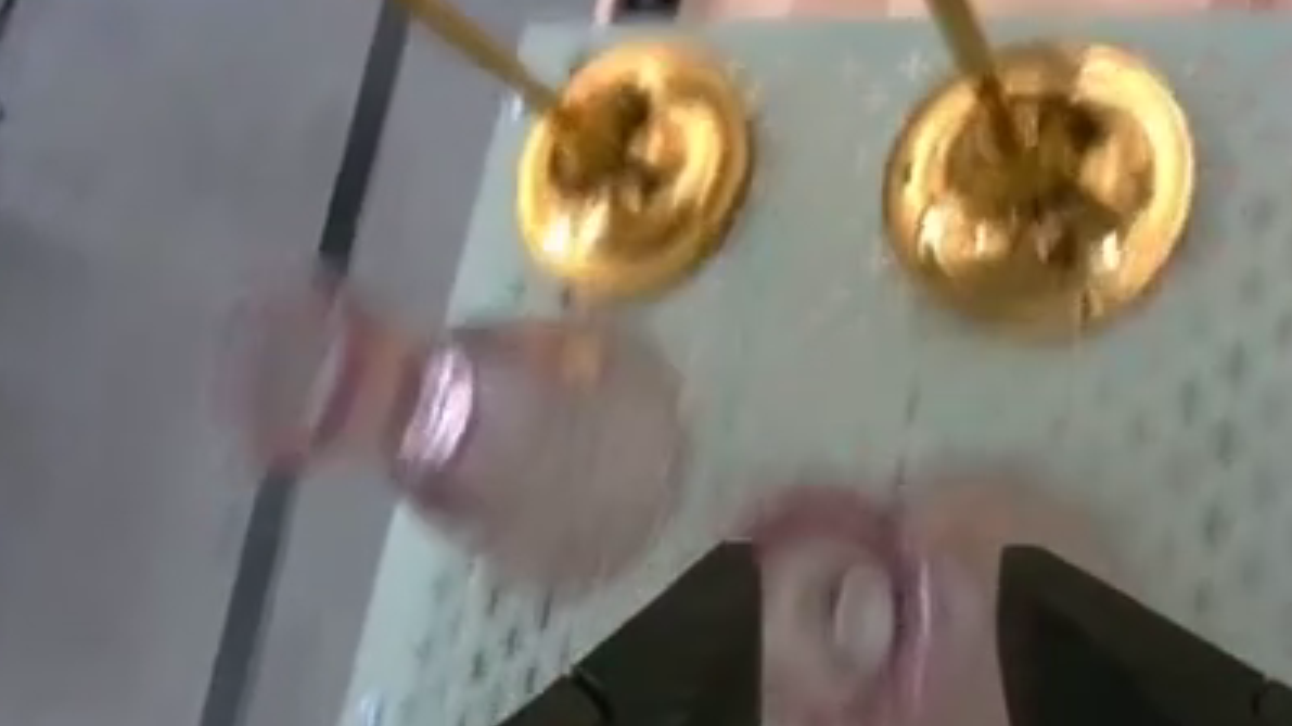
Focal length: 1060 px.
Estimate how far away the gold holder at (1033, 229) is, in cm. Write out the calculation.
True span ≈ 6.2 cm
Edges: (886, 190), (1189, 190)
Span in the image = 1189 − 886 = 303 px
Depth = focal length × true span ÷ span in the image = 1060 × 6.2 ÷ 303 = 21.7 cm
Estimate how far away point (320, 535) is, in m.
1.649
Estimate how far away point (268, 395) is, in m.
0.180
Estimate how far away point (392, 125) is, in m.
1.759
